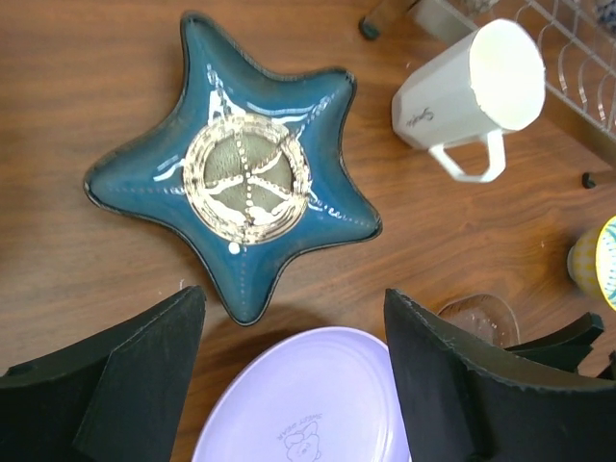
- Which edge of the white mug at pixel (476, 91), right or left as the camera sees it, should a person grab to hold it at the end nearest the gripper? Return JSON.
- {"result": "left"}
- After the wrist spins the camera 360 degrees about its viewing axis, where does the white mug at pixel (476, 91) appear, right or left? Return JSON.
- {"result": "right"}
